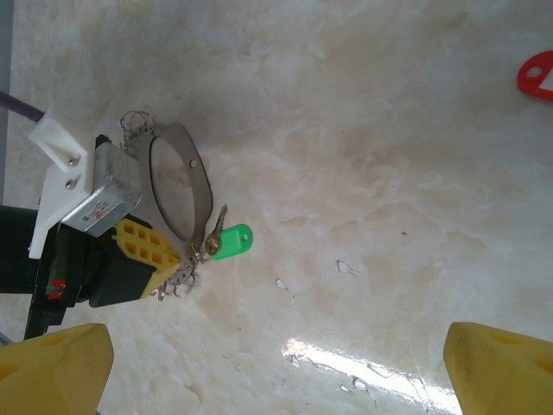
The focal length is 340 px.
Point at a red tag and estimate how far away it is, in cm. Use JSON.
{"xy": [536, 77], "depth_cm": 16.1}
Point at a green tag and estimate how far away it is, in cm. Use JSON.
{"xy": [232, 242], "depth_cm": 27.3}
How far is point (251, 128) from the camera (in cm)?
26.7
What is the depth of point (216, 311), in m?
0.28
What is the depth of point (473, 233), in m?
0.18
